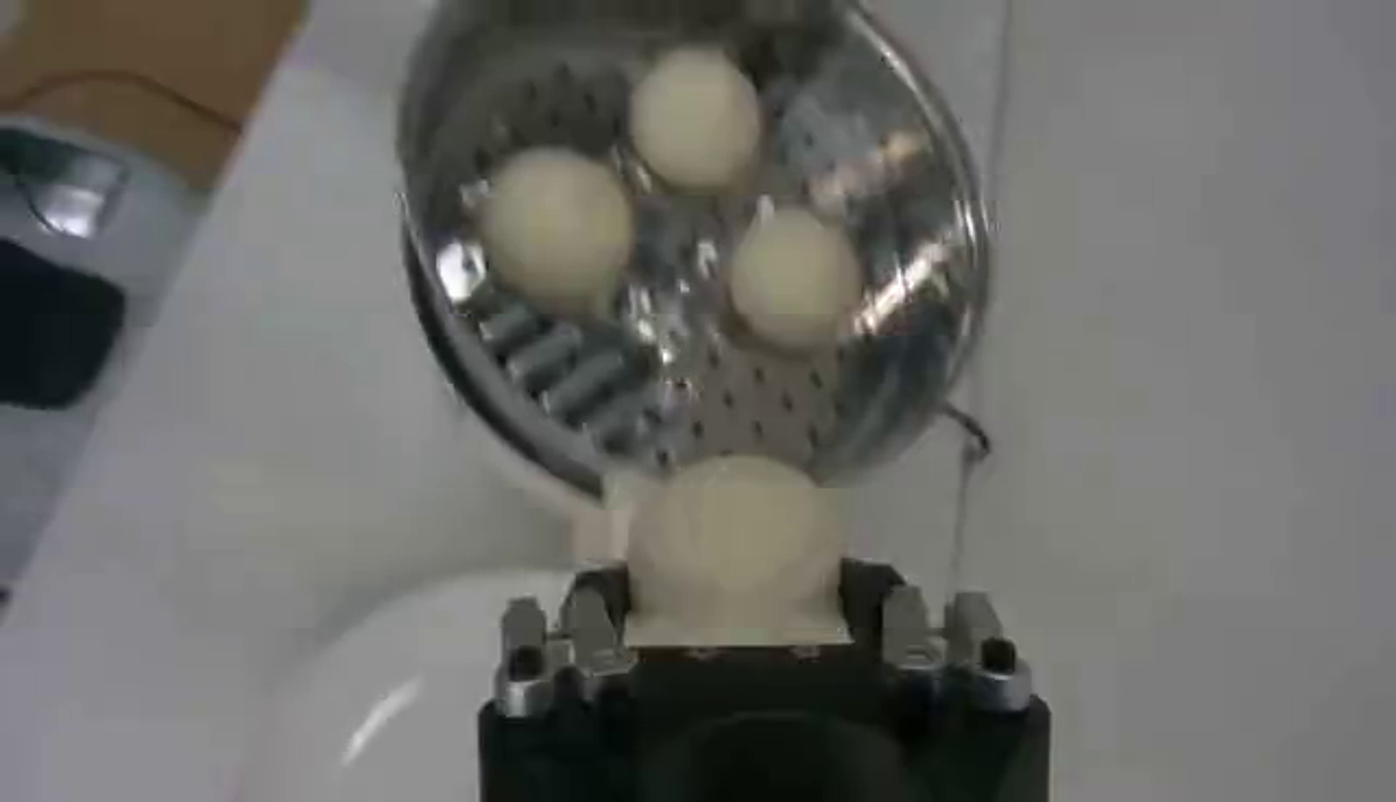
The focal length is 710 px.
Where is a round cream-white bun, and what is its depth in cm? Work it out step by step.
Location: (559, 216)
Opposite edges: (527, 296), (585, 157)
Size in the image = sqrt((585 - 527)^2 + (296 - 157)^2) = 151 px
Physical size ≈ 7.3 cm
Depth = focal length * physical size / size in the image = 710 * 7.3 / 151 = 34.3 cm
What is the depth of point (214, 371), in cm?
44.3
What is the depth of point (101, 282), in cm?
84.7
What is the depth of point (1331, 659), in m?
0.320
